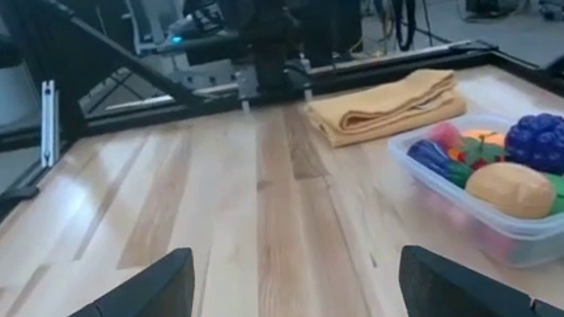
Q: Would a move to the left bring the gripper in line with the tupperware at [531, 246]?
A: no
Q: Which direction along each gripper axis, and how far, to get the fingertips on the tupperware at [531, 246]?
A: 17.8 cm right, 8.3 cm down and 16.3 cm forward
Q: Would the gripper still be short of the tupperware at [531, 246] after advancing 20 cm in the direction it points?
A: no
